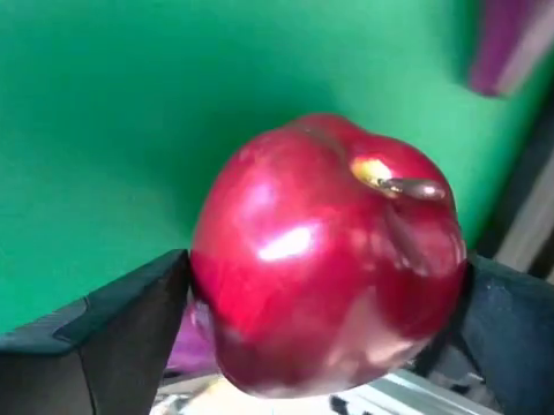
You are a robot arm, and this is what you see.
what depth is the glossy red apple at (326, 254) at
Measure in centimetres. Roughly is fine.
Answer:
8
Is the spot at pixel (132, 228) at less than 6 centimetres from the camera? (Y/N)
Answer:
N
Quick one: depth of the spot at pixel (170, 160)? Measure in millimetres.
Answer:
127
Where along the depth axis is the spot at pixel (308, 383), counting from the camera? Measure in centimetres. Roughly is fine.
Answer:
9
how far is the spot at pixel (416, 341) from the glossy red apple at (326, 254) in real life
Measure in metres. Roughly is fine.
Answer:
0.04
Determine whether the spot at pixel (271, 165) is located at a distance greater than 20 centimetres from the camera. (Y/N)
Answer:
N
